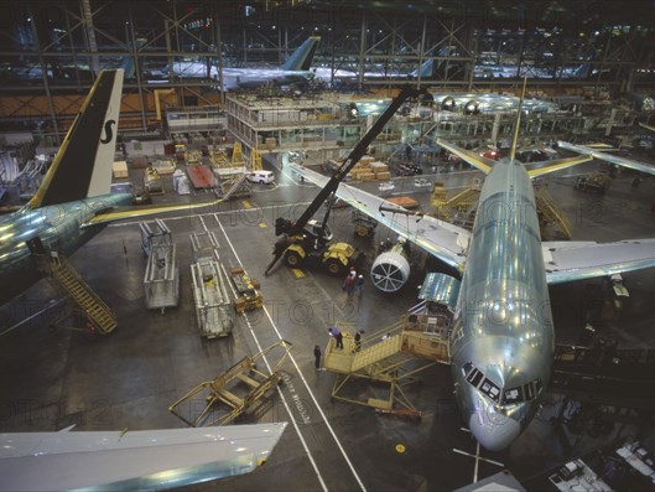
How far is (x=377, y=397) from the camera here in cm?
2121

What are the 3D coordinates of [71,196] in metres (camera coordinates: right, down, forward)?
(-16.47, -3.19, 26.37)

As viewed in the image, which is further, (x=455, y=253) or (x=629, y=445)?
(x=455, y=253)

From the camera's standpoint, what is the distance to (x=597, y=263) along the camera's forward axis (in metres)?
26.7

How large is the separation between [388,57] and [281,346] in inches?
2717

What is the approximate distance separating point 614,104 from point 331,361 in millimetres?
78913

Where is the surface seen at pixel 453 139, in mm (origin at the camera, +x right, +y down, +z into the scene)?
(18425, -15590, 62325)

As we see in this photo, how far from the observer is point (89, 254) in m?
34.2

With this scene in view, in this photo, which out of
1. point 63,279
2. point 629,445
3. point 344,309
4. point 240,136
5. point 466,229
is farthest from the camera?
point 240,136

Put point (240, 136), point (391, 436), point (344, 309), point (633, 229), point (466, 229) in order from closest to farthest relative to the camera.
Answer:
1. point (391, 436)
2. point (344, 309)
3. point (466, 229)
4. point (633, 229)
5. point (240, 136)

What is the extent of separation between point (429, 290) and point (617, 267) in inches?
454

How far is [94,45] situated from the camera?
2372 inches

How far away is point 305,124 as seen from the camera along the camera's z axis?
55.1 metres

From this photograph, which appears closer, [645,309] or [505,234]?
[505,234]

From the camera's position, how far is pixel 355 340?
22.0 m

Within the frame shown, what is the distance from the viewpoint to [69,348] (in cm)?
2355

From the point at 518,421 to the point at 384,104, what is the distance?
53.1 meters

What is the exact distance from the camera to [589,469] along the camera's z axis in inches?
605

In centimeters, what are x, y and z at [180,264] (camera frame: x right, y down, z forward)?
(-1169, 147, 3287)

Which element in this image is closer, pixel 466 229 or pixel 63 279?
pixel 63 279

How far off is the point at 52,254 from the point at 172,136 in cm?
4744

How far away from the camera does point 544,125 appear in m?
69.7

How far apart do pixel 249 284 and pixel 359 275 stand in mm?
8247
